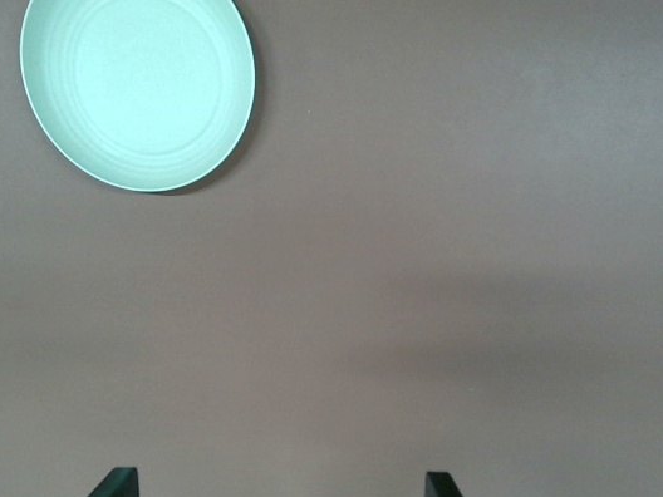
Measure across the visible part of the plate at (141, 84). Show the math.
Physical size ≈ 22.5 cm
Edge pixels: (28, 96), (253, 96)
Size in the image = 253 - 28 = 225 px
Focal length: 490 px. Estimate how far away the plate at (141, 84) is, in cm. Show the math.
Distance = focal length * physical size / size in the image = 490 * 22.5 / 225 = 49.0 cm
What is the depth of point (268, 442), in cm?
61.5
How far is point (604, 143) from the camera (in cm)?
52.4
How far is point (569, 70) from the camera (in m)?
0.504
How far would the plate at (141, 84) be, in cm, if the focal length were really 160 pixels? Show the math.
Distance = focal length * physical size / size in the image = 160 * 22.5 / 225 = 16.0 cm
